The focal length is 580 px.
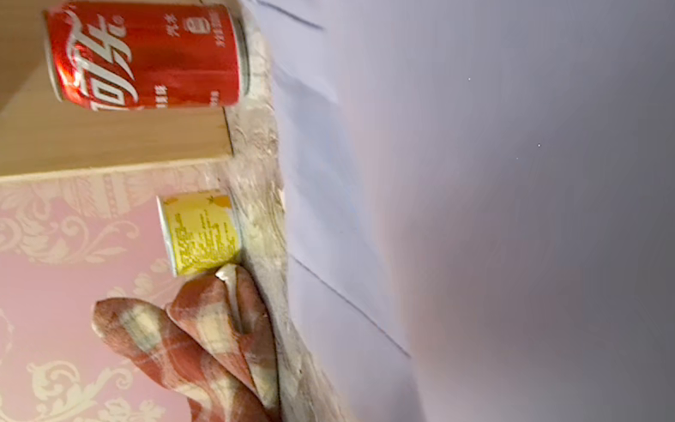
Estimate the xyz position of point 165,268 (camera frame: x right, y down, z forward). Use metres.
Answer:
(-0.211, 0.074, 0.818)

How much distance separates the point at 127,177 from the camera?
827mm

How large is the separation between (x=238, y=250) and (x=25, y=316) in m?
0.313

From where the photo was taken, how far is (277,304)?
1.638ft

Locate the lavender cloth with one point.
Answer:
[674,218]

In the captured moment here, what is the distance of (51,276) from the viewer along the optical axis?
2.566 feet

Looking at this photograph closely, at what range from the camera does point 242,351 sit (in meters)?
0.528

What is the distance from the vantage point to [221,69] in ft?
1.451

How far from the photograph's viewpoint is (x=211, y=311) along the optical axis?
571 millimetres

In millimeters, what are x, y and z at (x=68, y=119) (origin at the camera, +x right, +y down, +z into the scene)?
(-207, -64, 544)

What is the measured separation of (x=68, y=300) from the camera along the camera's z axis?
78.2 cm

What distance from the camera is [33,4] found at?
0.550 metres

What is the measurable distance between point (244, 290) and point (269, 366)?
7.1 centimetres
